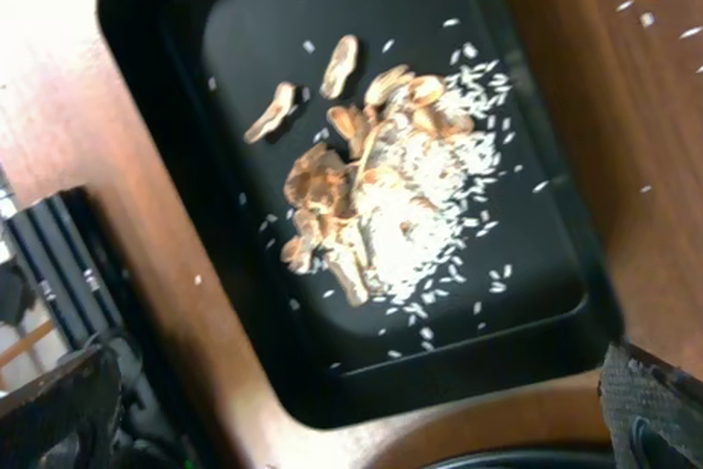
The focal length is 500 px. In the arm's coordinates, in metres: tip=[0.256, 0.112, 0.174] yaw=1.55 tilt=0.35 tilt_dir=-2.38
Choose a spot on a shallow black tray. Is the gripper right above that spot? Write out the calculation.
Shallow black tray: pixel (204, 15)
Where the gripper would land: (446, 194)
Gap right in the image ≈ -0.141 m
Gap up in the image ≈ 0.094 m
Image right, in the arm's axes = (cos(yaw), sin(yaw)) = (cos(1.55), sin(1.55)) = (0.021, 1.000)
Image up, in the arm's axes = (-sin(yaw), cos(yaw)) = (-1.000, 0.021)
Move = gap right · image right + gap up · image up = -0.141 · (0.021, 1.000) + 0.094 · (-1.000, 0.021) = (-0.097, -0.139) m
Target = tip + move = (0.256, 0.112) + (-0.097, -0.139) = (0.159, -0.027) m
Length of the move = √((-0.097)² + (-0.139)²) = 0.169 m
Lined up (within 0.02 m)? 0.169 ≥ 0.02, so no
